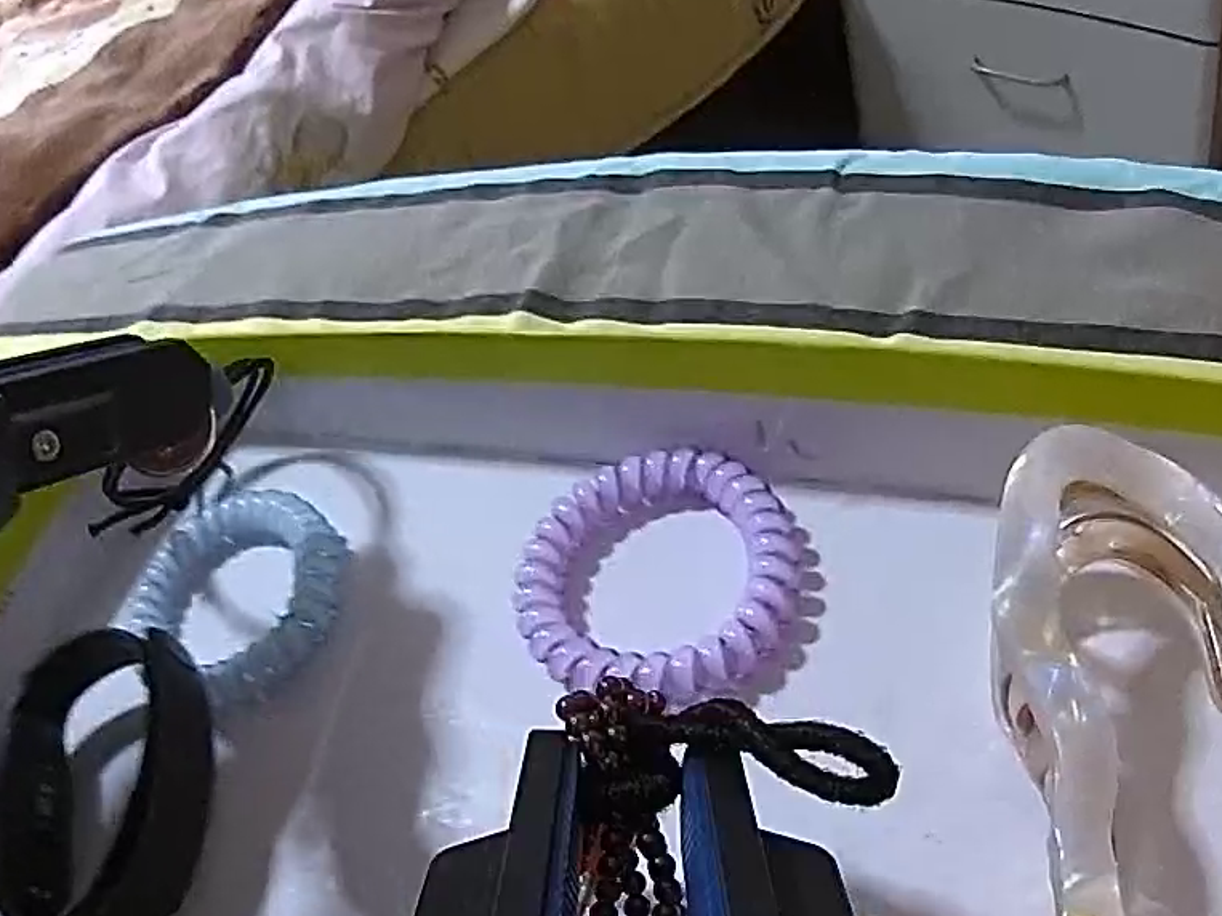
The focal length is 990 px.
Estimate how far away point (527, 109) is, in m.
0.714
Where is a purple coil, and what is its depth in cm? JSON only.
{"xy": [686, 478], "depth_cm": 18.4}
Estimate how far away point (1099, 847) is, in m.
0.100
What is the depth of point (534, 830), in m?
0.095
